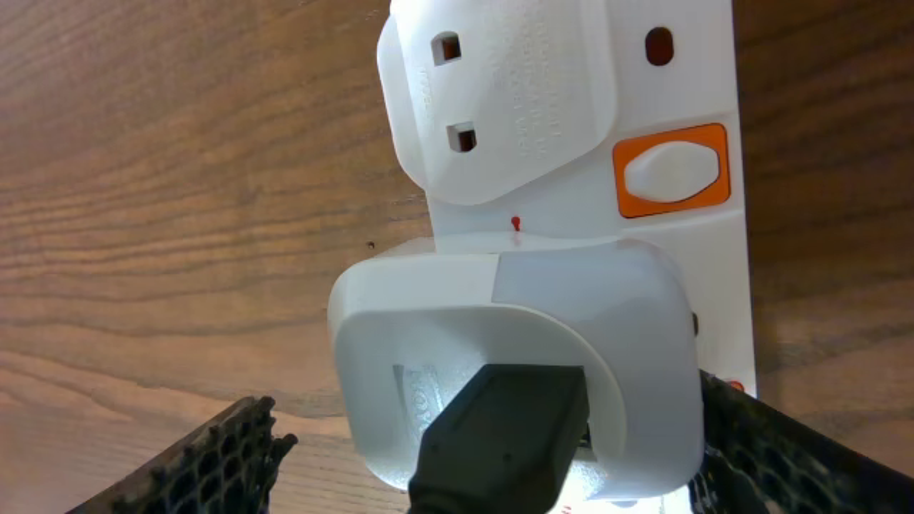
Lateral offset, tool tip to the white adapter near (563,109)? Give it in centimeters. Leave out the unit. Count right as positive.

2.1

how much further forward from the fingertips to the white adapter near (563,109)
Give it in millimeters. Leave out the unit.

21

